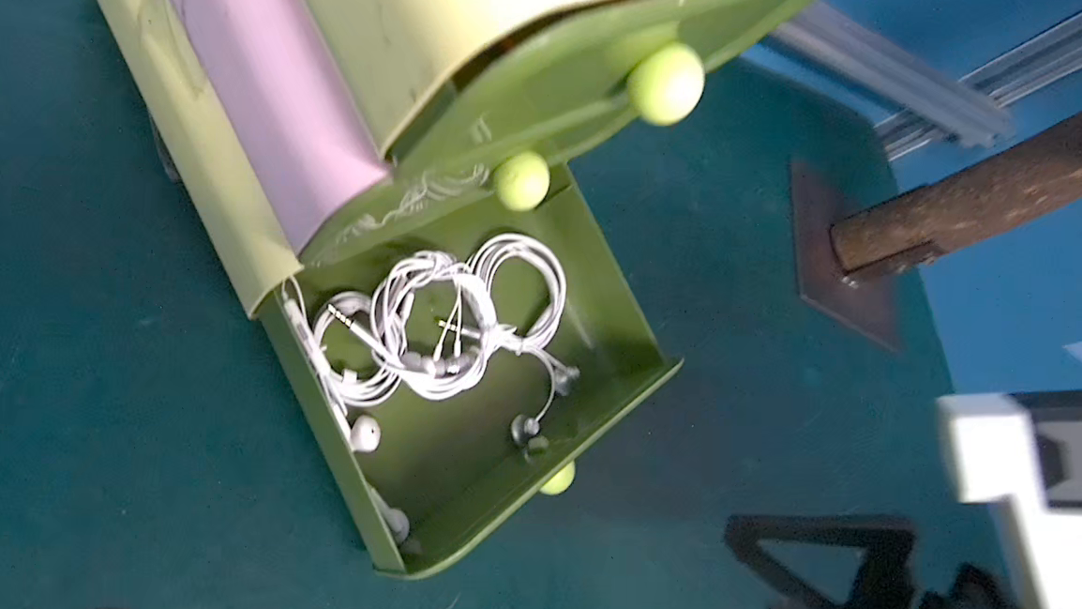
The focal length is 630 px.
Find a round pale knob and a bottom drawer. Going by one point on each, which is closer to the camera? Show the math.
Round pale knob: pixel (664, 81), depth ≈ 19.5 cm
Bottom drawer: pixel (452, 472), depth ≈ 32.5 cm
Compare the depths: 19.5 < 32.5
Closer: round pale knob
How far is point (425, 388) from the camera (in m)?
0.312
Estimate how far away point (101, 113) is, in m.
0.302
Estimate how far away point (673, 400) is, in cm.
41.6
